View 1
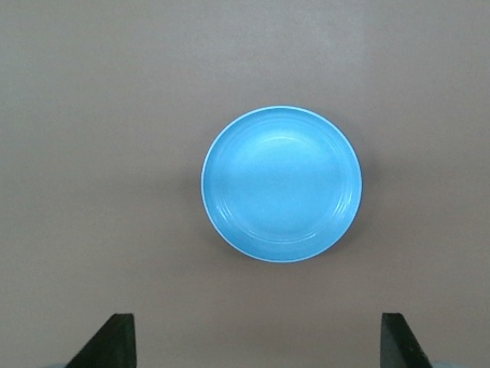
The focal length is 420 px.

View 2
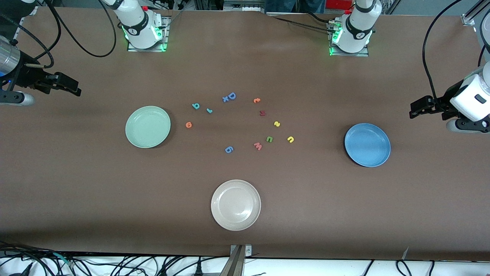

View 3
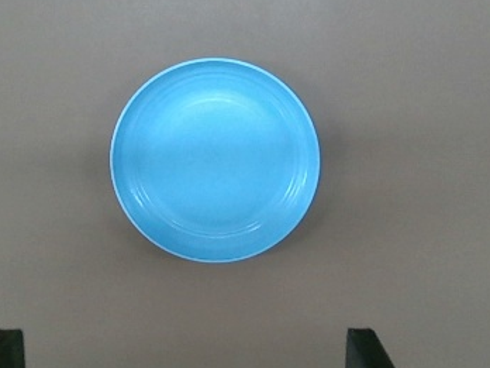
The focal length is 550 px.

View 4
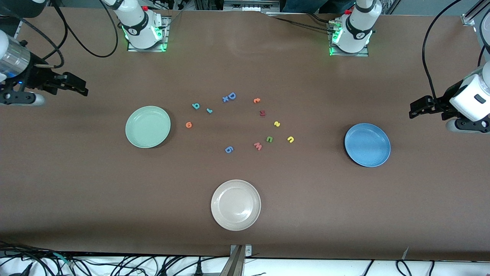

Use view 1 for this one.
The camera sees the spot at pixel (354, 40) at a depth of 49.4 cm.
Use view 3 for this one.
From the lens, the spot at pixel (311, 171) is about 52.4 cm away.
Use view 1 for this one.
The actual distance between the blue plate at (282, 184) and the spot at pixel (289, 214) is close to 4.0 cm.
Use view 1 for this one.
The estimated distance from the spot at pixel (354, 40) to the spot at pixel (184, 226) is 32.2 cm.
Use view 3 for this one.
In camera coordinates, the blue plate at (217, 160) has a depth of 53.5 cm.
